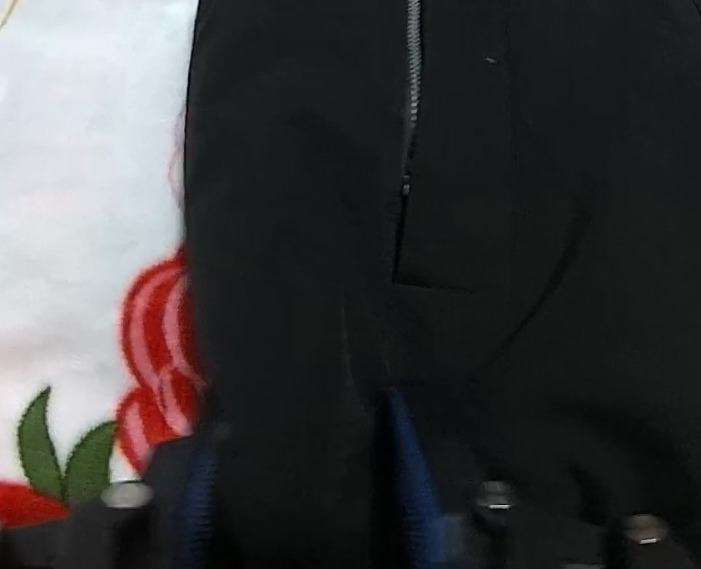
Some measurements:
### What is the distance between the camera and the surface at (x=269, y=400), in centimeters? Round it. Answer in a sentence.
The surface at (x=269, y=400) appears at a camera distance of 10cm.

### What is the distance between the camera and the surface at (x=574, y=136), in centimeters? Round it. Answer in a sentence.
The surface at (x=574, y=136) appears at a camera distance of 15cm.

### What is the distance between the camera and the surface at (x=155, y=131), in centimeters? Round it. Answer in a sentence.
The surface at (x=155, y=131) appears at a camera distance of 14cm.

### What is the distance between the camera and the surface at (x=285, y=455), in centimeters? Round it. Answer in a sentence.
The surface at (x=285, y=455) appears at a camera distance of 10cm.

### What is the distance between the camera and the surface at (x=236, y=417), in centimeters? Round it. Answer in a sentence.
The surface at (x=236, y=417) appears at a camera distance of 10cm.

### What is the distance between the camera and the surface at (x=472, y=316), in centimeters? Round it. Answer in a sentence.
The surface at (x=472, y=316) appears at a camera distance of 12cm.

